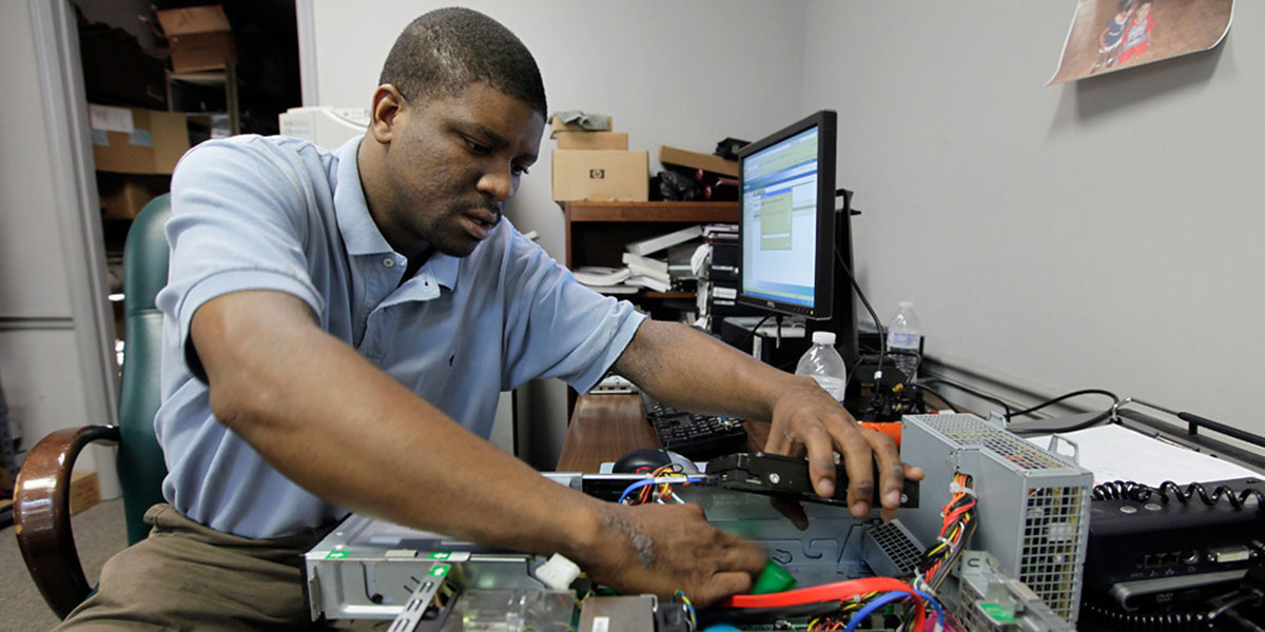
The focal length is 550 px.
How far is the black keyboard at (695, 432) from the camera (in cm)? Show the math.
Edge pixels: (644, 414), (747, 440)
Physical span ≈ 19.0 cm
Apparent span = √((747 − 644)² + (440 − 414)²) = 106 px
Depth = focal length × physical span / apparent span = 550 × 19.0 / 106 = 98.6 cm
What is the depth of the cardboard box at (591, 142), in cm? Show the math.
Edge pixels: (554, 140), (628, 141)
Physical span ≈ 26.9 cm
Apparent span = √((628 − 554)² + (141 − 140)²) = 74 px
Depth = focal length × physical span / apparent span = 550 × 26.9 / 74 = 199.9 cm
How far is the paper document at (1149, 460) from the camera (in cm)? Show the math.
Edge pixels: (1082, 467), (1264, 476)
Physical span ≈ 21.8 cm
Apparent span = √((1264 − 1082)² + (476 − 467)²) = 182 px
Depth = focal length × physical span / apparent span = 550 × 21.8 / 182 = 65.9 cm
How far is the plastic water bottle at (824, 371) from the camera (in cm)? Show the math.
Edge pixels: (834, 333), (834, 398)
Physical span ≈ 13.9 cm
Apparent span = 398 − 333 = 65 px
Depth = focal length × physical span / apparent span = 550 × 13.9 / 65 = 117.6 cm
